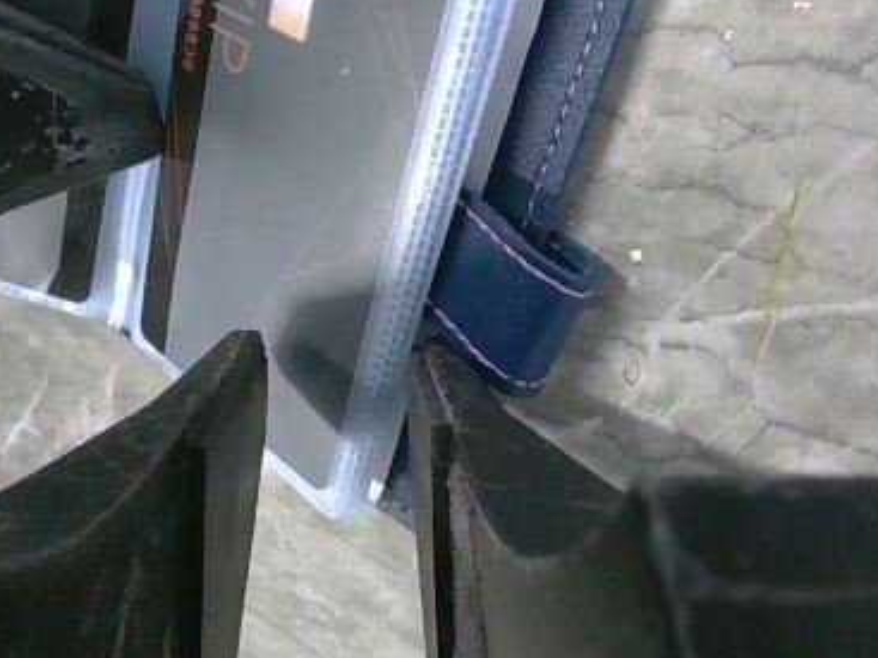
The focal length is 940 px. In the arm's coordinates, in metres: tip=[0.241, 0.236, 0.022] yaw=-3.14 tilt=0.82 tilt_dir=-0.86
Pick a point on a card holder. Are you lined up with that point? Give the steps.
Card holder: pixel (515, 281)
Spot straight below the gripper: (352, 343)
Error right in the picture: about 0.027 m
Error up in the picture: about 0.016 m
Picture right, in the arm's axes = (cos(yaw), sin(yaw)) = (cos(-3.14), sin(-3.14)) = (-1.000, -0.002)
Picture up, in the arm's axes = (-sin(yaw), cos(yaw)) = (0.002, -1.000)
Move = error right * picture right + error up * picture up = 0.027 * (-1.000, -0.002) + 0.016 * (0.002, -1.000) = (-0.027, -0.016) m
Goal = tip + move = (0.241, 0.236) + (-0.027, -0.016) = (0.214, 0.220) m
Distance to move = sqrt((-0.027)^2 + (-0.016)^2) = 0.031 m
Lined up (within 0.02 m)? 0.031 >= 0.02, so no
